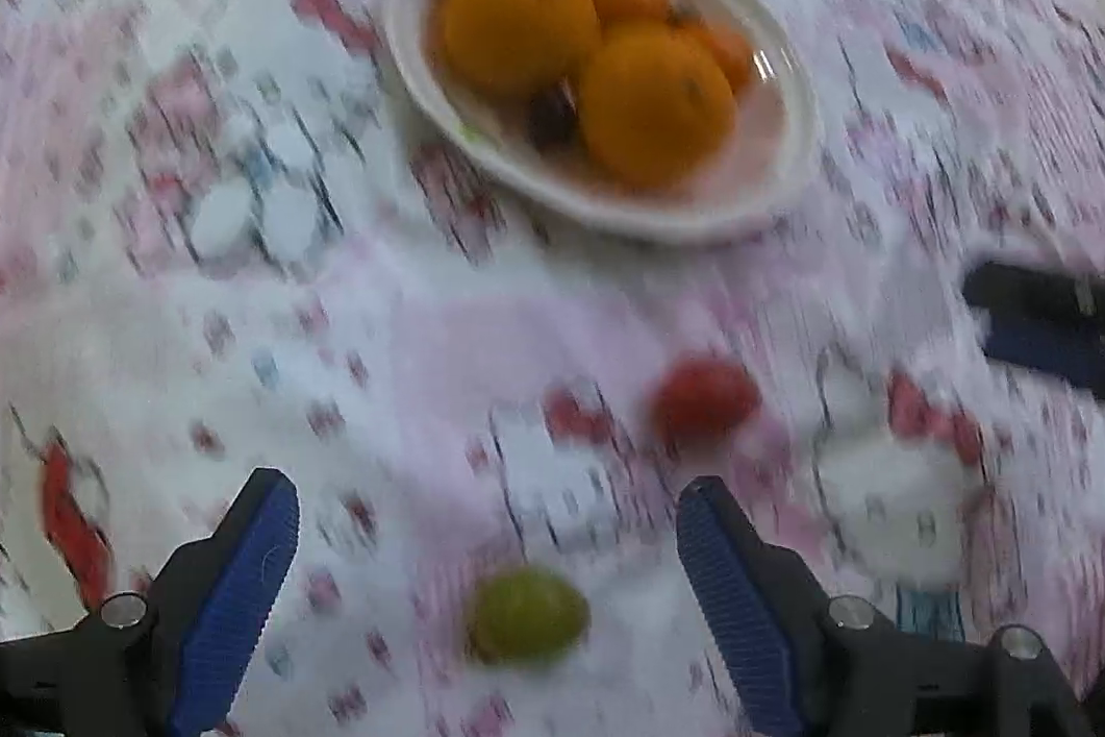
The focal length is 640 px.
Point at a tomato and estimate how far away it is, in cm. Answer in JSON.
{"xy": [703, 397], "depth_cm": 19.9}
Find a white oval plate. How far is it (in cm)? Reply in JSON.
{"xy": [768, 163], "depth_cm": 25.3}
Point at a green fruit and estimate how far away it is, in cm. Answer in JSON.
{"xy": [530, 614], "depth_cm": 15.7}
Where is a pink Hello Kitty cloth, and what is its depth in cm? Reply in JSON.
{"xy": [223, 262], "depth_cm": 19.0}
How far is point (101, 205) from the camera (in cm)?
19.8
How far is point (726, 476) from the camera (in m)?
0.210
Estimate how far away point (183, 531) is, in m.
0.158
